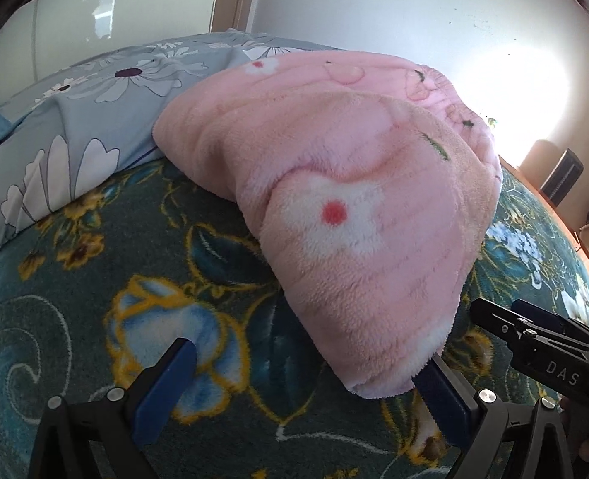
Question: Distance of the spot at pixel <234, 157> from the lens? In centimetres, please.
Answer: Estimated at 12.3 centimetres.

Question: the camera and the spot at pixel <340, 134> less than 6 centimetres apart? Answer yes or no.
Answer: no

Question: Compare the spot at pixel <113, 108> with the spot at pixel <195, 385>: which one is closer to the camera?
Answer: The nearer one is the spot at pixel <195, 385>.

Question: Assess if the spot at pixel <367, 271> is at a larger distance from the camera than the spot at pixel <482, 385>. Answer yes or no.
Answer: no

Question: The spot at pixel <367, 271> to the spot at pixel <340, 134>, how far? In centimetres, please.
Answer: Roughly 6.7 centimetres in a straight line.

